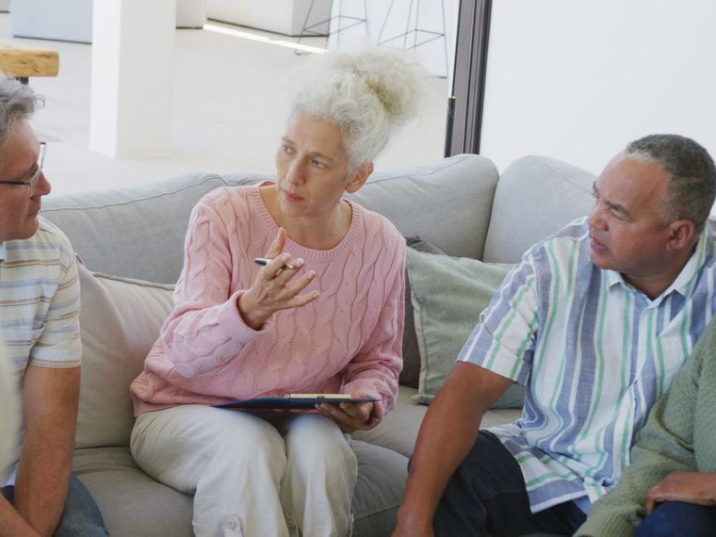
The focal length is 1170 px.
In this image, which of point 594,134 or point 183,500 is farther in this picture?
point 594,134

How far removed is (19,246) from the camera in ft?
6.64

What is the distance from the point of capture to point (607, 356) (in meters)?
2.25

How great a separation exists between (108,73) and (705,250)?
4.87m

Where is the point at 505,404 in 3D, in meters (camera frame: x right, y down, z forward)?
(0.37, 0.34, 2.90)

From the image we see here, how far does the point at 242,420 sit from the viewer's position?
2.16 metres

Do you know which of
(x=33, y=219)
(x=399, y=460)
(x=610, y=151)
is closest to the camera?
(x=33, y=219)

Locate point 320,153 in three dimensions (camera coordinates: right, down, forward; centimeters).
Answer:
(-7, -23, 230)

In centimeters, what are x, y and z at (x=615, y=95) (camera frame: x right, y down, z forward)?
(102, -68, 461)

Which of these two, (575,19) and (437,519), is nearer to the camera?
(437,519)

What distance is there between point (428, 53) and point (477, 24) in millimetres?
4560

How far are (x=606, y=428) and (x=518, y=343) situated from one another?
0.77 ft

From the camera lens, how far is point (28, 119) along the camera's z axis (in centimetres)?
199

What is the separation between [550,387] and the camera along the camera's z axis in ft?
7.47

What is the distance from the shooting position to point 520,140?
5.06 meters

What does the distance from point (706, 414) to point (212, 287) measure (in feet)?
3.10

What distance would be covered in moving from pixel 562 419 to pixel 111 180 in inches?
167

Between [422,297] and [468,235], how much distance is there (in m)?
0.53

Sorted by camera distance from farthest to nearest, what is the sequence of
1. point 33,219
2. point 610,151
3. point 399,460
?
point 610,151, point 399,460, point 33,219

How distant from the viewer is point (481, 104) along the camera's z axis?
17.0ft

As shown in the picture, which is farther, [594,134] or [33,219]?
[594,134]

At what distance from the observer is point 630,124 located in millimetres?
4568

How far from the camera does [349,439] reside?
8.02ft
